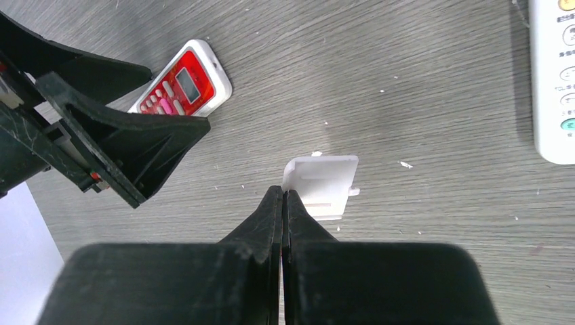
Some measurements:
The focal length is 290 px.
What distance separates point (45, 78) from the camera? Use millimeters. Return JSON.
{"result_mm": 136}
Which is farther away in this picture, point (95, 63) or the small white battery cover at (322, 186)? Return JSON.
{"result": "point (95, 63)"}
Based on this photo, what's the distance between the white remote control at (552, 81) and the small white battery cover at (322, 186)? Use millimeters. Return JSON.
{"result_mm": 115}
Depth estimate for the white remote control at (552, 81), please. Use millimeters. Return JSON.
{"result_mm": 132}
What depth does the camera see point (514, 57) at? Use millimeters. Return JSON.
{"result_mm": 152}
